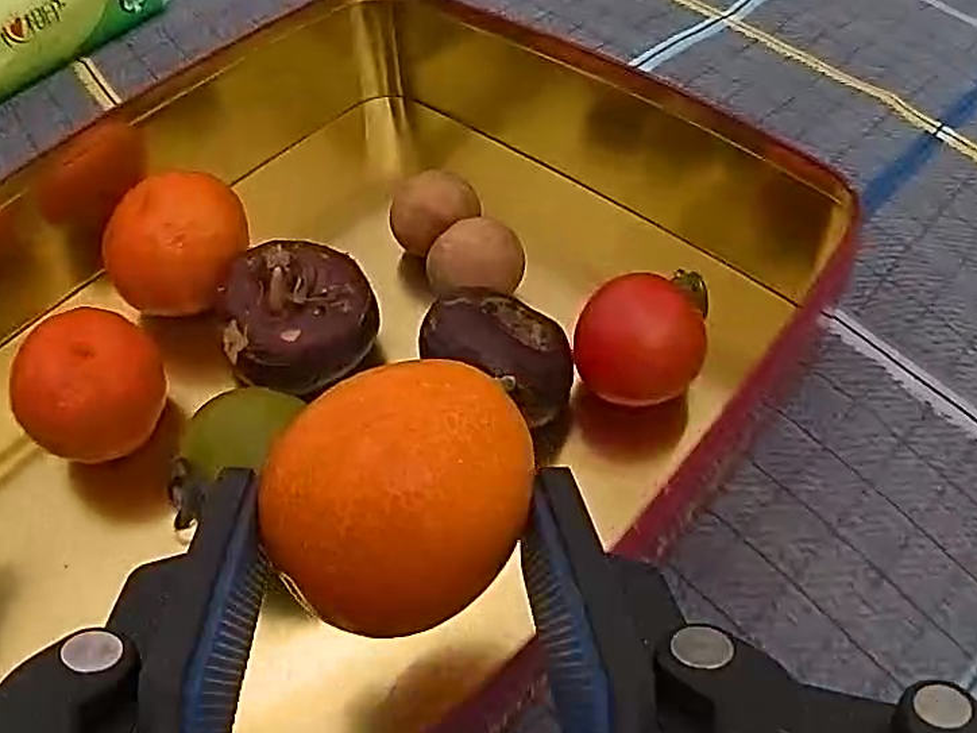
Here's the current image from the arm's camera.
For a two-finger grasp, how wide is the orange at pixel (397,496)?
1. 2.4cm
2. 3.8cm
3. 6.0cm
2. 3.8cm
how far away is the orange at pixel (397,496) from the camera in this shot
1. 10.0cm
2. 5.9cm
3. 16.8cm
1. 10.0cm
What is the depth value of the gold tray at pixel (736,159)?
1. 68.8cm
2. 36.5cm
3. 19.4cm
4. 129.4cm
3. 19.4cm
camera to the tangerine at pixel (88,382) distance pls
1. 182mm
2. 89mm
1. 182mm
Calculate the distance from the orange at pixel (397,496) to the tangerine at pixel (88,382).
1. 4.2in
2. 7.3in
1. 4.2in
